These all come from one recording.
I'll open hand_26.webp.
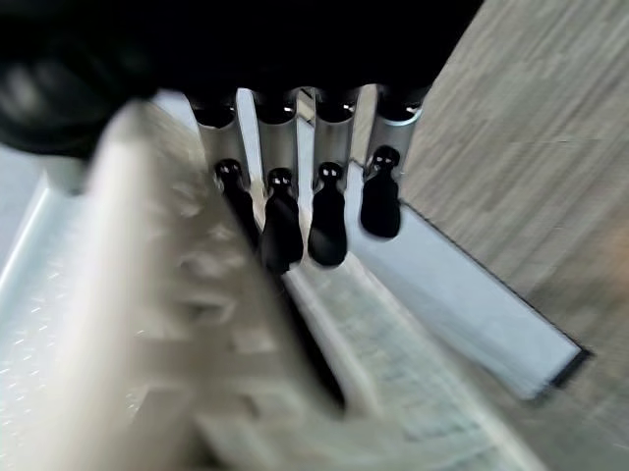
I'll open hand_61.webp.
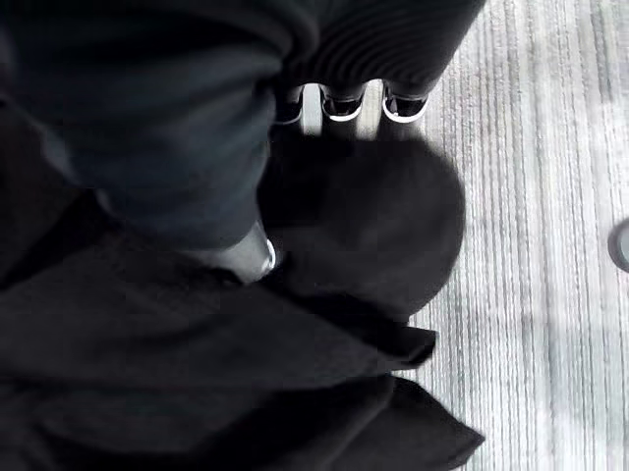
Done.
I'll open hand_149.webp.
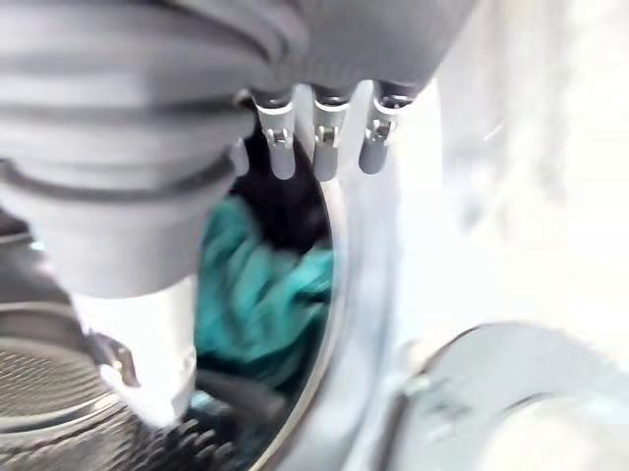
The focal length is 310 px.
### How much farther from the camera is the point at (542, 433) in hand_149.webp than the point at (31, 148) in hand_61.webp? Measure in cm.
15.3 cm

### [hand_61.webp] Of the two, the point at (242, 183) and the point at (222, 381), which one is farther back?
the point at (222, 381)

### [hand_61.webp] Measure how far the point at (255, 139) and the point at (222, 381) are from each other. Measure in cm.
7.9 cm

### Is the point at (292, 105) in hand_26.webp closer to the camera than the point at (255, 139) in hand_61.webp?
no

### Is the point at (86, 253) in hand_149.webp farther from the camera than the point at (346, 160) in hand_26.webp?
no

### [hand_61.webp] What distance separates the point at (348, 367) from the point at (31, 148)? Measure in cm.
12.6 cm

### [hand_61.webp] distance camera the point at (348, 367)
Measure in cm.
11.1 cm

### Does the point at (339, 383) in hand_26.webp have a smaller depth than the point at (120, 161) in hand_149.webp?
no

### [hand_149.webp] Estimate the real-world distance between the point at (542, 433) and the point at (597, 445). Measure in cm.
5.6 cm

